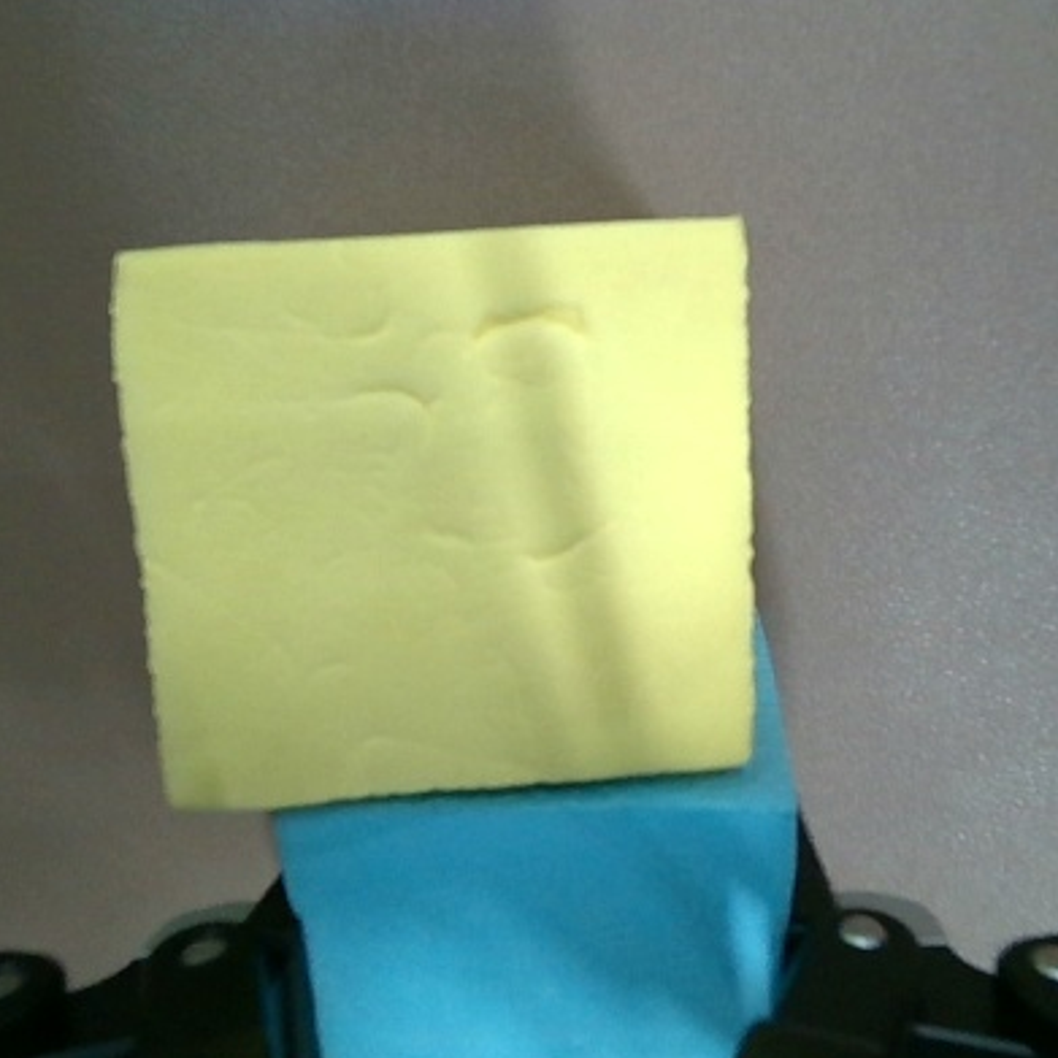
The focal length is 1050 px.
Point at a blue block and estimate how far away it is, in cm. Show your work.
Pixel: (545, 907)
Edge pixels: (302, 921), (793, 854)
Apparent size = sqrt((793 - 302)^2 + (921 - 854)^2) = 496 px
Real size ≈ 5.6 cm
Depth = focal length * real size / apparent size = 1050 * 5.6 / 496 = 11.9 cm
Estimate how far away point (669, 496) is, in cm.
10.4
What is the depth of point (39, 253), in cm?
16.0
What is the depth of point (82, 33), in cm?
15.5
